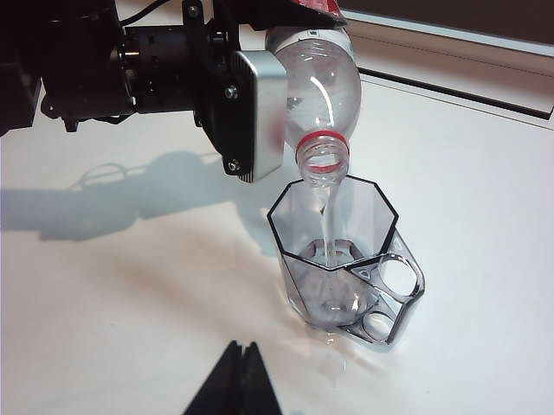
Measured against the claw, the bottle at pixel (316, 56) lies right.
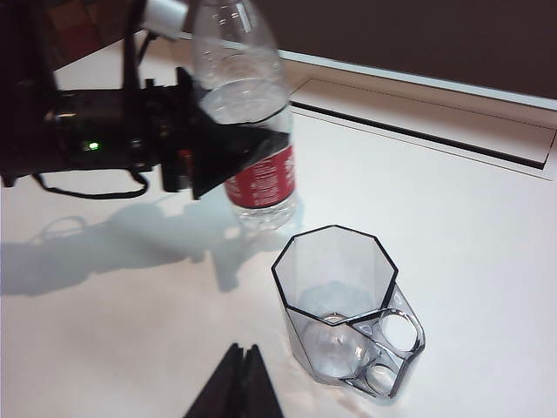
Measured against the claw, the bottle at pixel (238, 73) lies left.
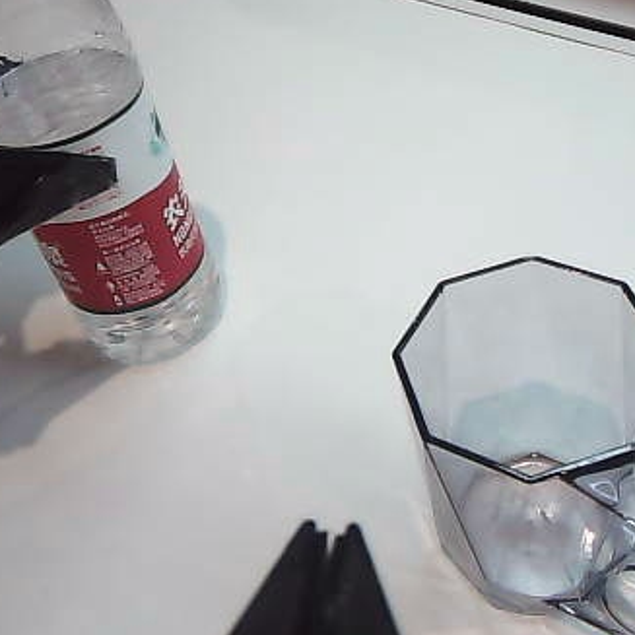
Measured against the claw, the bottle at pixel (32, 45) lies left.
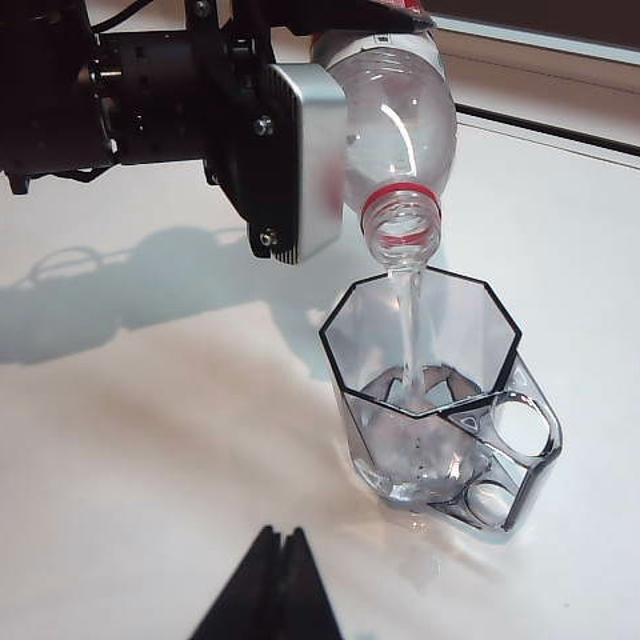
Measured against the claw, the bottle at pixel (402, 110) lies right.
